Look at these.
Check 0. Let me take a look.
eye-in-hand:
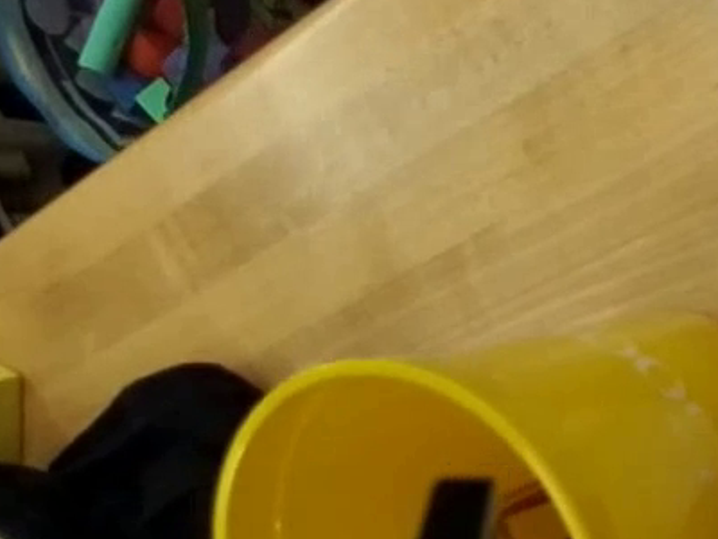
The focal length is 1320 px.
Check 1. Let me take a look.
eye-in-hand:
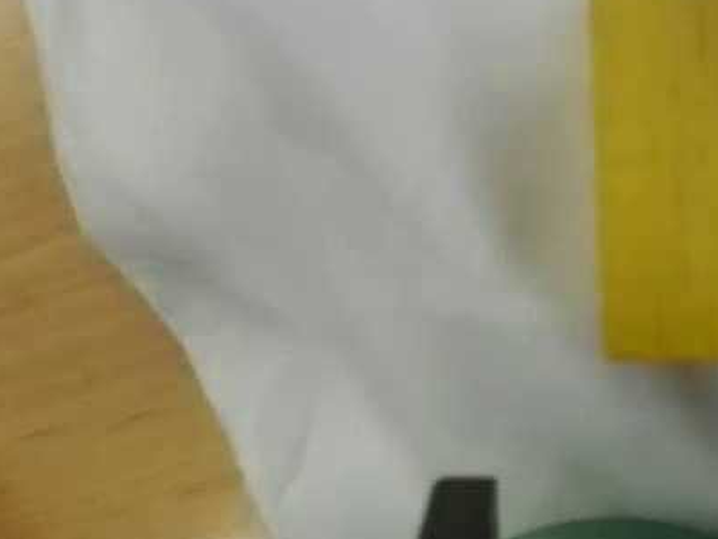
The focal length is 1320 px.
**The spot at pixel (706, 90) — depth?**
Looks like 161 mm.

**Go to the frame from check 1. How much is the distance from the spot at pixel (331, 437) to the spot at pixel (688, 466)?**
Straight line: 67 mm.

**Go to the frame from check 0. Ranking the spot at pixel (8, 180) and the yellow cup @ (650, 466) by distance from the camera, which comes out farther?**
The spot at pixel (8, 180), I'd say.

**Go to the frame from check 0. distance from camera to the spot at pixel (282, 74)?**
400 mm.

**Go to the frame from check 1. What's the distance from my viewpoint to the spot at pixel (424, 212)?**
Around 227 mm.

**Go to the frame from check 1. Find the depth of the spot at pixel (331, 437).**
It's about 245 mm away.

